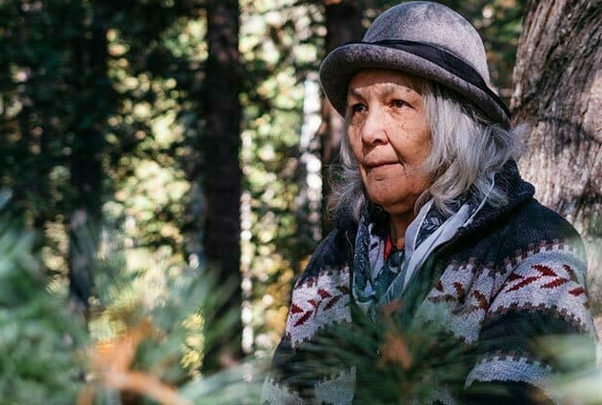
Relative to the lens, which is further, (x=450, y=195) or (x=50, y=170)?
(x=50, y=170)

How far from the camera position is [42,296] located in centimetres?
85

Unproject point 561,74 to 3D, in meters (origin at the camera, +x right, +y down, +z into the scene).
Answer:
(0.81, -0.40, 2.71)

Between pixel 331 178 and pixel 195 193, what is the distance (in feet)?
30.7

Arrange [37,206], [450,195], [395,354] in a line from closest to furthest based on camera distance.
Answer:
1. [395,354]
2. [450,195]
3. [37,206]

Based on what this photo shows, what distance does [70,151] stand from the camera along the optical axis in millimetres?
11413

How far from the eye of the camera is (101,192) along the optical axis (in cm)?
1173

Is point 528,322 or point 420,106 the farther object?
point 420,106

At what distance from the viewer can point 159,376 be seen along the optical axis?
85cm

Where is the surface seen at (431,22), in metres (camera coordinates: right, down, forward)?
(0.36, -0.49, 2.37)

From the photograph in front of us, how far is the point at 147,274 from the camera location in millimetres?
836

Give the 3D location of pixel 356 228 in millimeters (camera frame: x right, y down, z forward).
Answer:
(152, 70, 2373)

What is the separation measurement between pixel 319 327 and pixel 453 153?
82cm

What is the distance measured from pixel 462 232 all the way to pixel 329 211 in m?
0.86

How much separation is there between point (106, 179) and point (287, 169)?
348 cm

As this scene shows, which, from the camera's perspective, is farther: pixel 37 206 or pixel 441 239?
pixel 37 206

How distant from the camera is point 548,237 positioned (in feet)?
6.56

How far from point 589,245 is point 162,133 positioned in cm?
1496

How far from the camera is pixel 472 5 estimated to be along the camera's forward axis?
9591 mm

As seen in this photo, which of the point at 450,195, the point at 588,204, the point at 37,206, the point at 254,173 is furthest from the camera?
the point at 254,173

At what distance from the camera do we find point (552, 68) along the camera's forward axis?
2.75 metres

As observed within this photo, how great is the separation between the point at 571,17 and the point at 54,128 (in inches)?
349

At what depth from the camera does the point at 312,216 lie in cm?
1032
